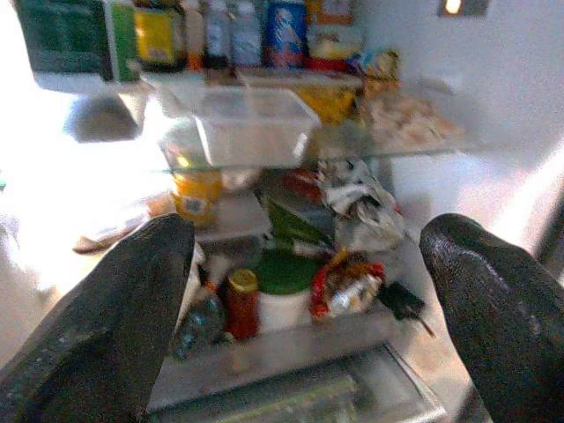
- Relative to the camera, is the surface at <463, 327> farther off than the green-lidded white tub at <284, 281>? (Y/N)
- N
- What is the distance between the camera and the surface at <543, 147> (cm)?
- 33.8 cm
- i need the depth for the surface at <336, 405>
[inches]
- 20.0 in
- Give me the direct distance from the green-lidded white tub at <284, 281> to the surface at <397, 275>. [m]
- 0.164 m
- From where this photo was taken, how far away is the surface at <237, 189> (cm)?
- 52.2 cm
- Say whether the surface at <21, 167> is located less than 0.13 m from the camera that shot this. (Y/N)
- N
